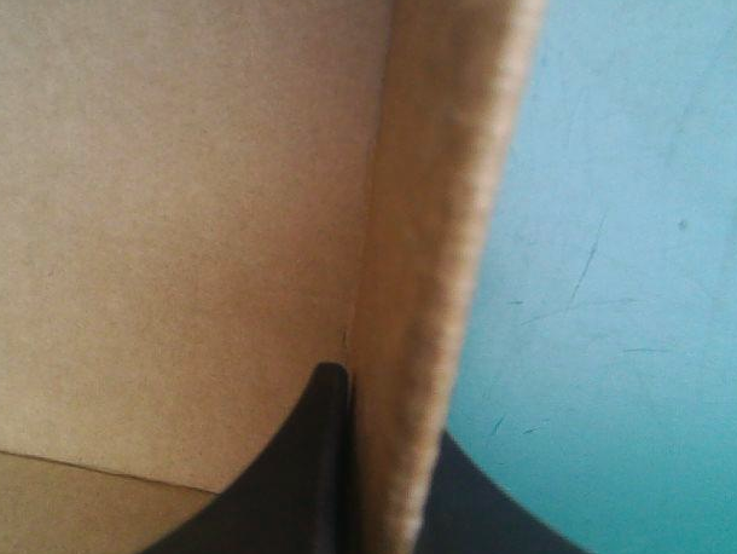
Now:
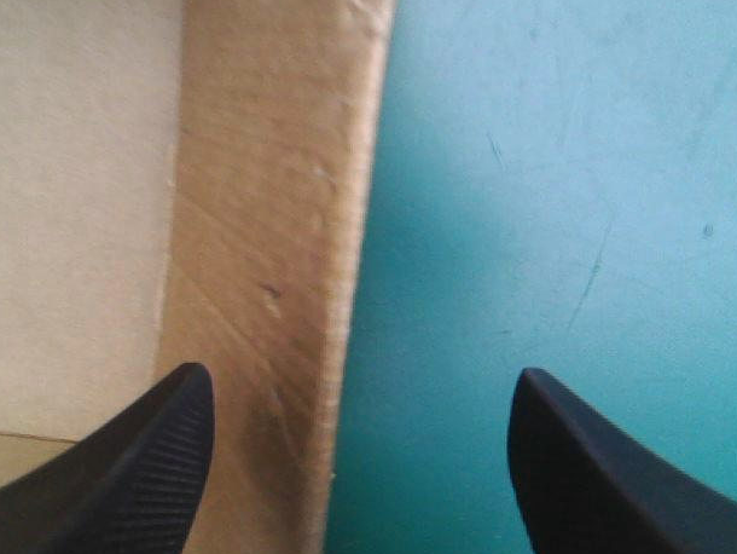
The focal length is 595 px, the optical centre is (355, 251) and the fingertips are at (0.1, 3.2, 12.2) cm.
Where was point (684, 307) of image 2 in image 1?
[663, 288]
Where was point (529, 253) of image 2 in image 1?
[539, 237]
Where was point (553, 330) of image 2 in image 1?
[557, 303]
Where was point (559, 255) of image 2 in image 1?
[564, 240]
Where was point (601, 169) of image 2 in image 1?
[597, 172]
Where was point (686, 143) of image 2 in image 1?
[664, 153]
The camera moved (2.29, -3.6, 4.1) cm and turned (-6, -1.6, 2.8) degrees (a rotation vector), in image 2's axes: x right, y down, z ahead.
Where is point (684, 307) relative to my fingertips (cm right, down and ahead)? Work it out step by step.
Same point in image 1: (663, 288)
Lens distortion: small
With the camera's turn undone = (663, 288) rotated by (6, 1.6, -2.8) degrees = (684, 210)
Disparity in y = 210 - 307 = -97 px
Pixels from centre = 210 - 251 = -41 px
Depth = (focal length * move down - pixels from centre * move ahead) / disparity = (595 * (-3.6) - (-41) * 4.1) / (-97) = (-2142 - (-168.1)) / (-97) = -1973.9 / (-97) = 20.3 cm
Right of the camera = (x - centre x) * depth / focal length = (684 - 355) * 20.3 / 595 = 11.2 cm
Down from the camera = (y - centre y) * depth / focal length = (307 - 251) * 20.3 / 595 = 1.9 cm
From the fingertips = (right, down, depth) - fingertips = (11.2, 1.9, 20.3) - (0.1, 3.2, 12.2) = (11.1, -1.3, 8.1) cm
Between the fingers? no
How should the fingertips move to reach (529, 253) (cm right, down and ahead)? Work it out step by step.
Same point in image 1: (539, 237)
Lens distortion: small
With the camera's turn undone = (539, 237) rotated by (6, 1.6, -2.8) degrees = (557, 164)
Disparity in y = 164 - 253 = -89 px
Pixels from centre = 164 - 251 = -87 px
Depth = (focal length * move down - pixels from centre * move ahead) / disparity = (595 * (-3.6) - (-87) * 4.1) / (-89) = (-2142 - (-356.7)) / (-89) = -1785.3 / (-89) = 20.1 cm
Right of the camera = (x - centre x) * depth / focal length = (529 - 355) * 20.1 / 595 = 5.9 cm
Down from the camera = (y - centre y) * depth / focal length = (253 - 251) * 20.1 / 595 = 0.1 cm
From the fingertips = (right, down, depth) - fingertips = (5.9, 0.1, 20.1) - (0.1, 3.2, 12.2) = (5.8, -3.1, 7.9) cm
Between the fingers? no
